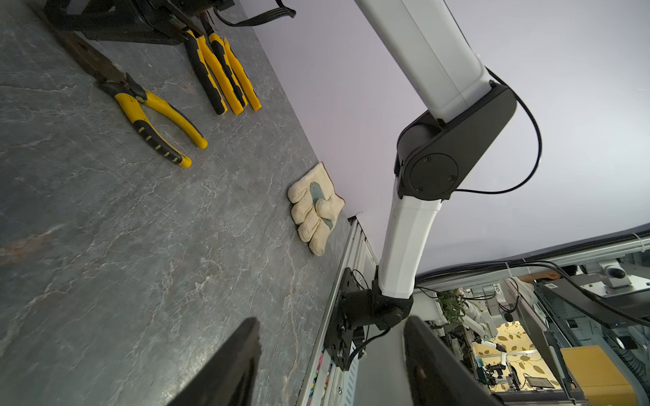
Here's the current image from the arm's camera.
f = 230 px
Input: Sideways move to line up with the cream glove, please. Measure in mm.
Output: Left 24 mm
Input: From the jaws, how far left or right is the pliers at pixel (118, 83), in mm?
Output: Left 209 mm
Input: Tool tip moves 800 mm along its heading. Still short of the cream glove afterwards? (Y/N)
Output: N
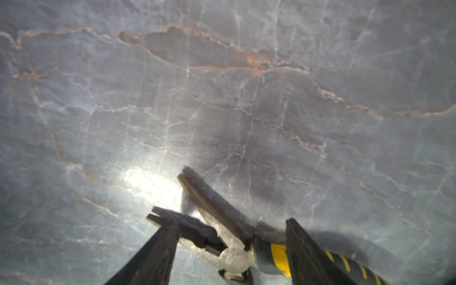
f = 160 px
Input: Sideways move to line up with the pliers, please. Measure in mm.
Output: Left 9 mm
